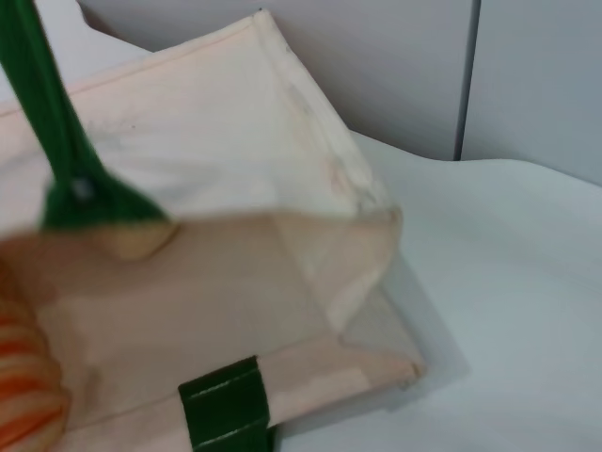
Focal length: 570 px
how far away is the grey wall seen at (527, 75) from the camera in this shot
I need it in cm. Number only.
29.8
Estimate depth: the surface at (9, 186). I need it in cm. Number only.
37.8
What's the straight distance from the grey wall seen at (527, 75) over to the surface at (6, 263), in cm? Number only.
30.9
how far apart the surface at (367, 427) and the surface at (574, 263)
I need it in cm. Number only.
13.1
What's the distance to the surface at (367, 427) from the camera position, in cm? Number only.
24.8
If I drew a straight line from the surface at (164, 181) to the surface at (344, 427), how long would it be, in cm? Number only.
19.1
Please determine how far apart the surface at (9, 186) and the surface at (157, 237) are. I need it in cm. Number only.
12.5
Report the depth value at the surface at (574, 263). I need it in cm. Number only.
28.4
